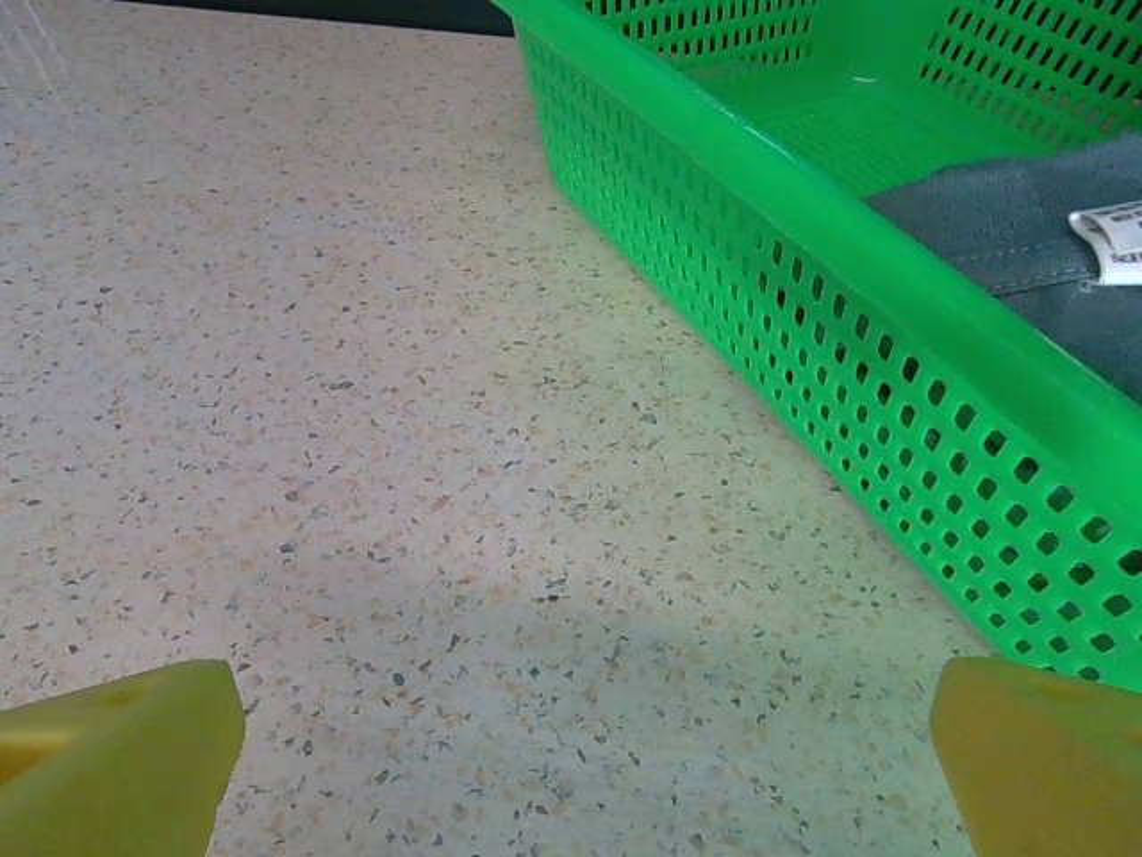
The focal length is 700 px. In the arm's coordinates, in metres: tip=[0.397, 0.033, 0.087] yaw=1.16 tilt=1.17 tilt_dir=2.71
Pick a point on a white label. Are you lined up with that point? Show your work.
White label: pixel (1110, 240)
Going straight down, the gripper lands at: (569, 824)
Gap right in the image ≈ 0.094 m
Gap up in the image ≈ 0.074 m
Image right, in the arm's axes = (cos(yaw), sin(yaw)) = (cos(1.16), sin(1.16)) = (0.399, 0.917)
Image up, in the arm's axes = (-sin(yaw), cos(yaw)) = (-0.917, 0.399)
Move = gap right × image right + gap up × image up = 0.094 × (0.399, 0.917) + 0.074 × (-0.917, 0.399) = (-0.030, 0.116) m
New position = tip + move = (0.397, 0.033) + (-0.030, 0.116) = (0.367, 0.149) m
Distance to move = √((-0.030)² + 0.116²) = 0.120 m
Lined up (within 0.02 m)? 0.120 ≥ 0.02, so no
